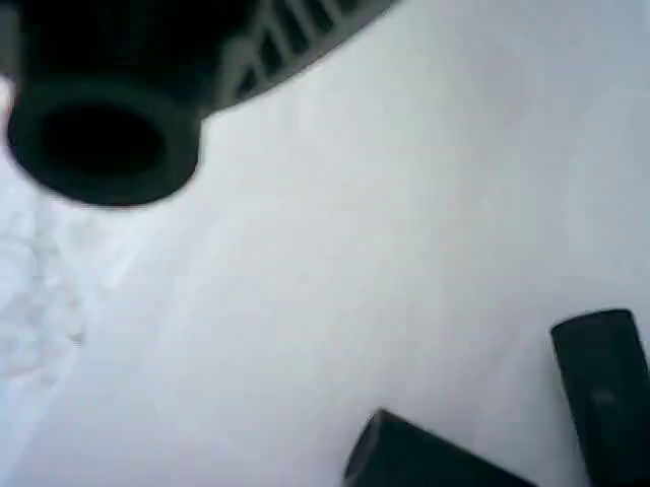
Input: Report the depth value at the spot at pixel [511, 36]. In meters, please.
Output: Approximately 0.202m
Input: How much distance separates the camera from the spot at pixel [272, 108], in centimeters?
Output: Approximately 21.3cm
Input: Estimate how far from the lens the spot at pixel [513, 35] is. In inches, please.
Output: Approximately 8.0in
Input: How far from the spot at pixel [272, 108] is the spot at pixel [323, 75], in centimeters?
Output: Approximately 2.7cm
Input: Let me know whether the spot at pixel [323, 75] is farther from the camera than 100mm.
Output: Yes
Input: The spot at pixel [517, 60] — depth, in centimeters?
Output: Approximately 20.5cm
